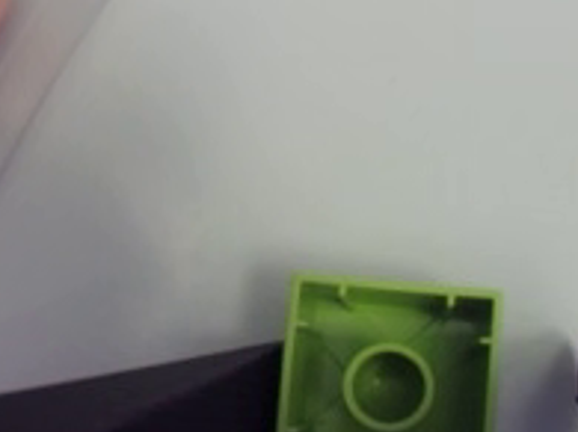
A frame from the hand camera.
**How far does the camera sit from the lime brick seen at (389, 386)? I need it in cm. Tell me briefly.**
About 10.4 centimetres.

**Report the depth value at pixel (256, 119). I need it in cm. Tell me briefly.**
About 13.4 centimetres.

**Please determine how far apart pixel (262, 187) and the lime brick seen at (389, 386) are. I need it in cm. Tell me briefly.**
approx 4.6 centimetres

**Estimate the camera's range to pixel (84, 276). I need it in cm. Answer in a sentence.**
That's 13.2 centimetres.

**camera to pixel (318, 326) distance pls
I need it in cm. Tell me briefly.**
Maybe 11.1 centimetres.

